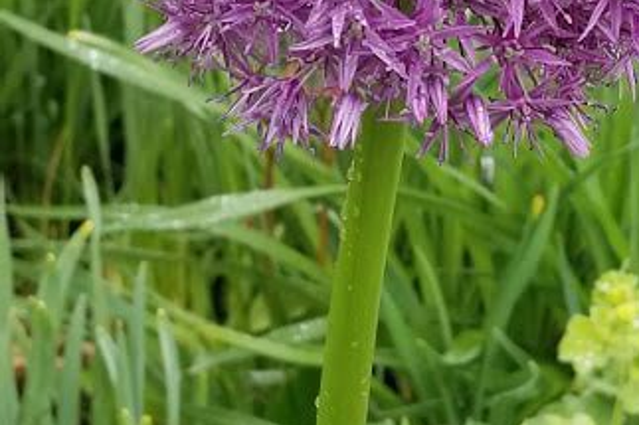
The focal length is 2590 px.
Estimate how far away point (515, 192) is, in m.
0.729
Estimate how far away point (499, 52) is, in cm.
47.3
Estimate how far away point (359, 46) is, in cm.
46.0
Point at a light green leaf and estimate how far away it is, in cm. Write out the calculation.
Position in the image: (210, 210)
Opposite edges: (103, 226), (341, 188)
Size in pixels = √((341 − 103)² + (226 − 188)²) = 241 px
Actual size ≈ 6.4 cm
Distance = focal length × actual size / size in pixels = 2590 × 6.4 / 241 = 68.8 cm
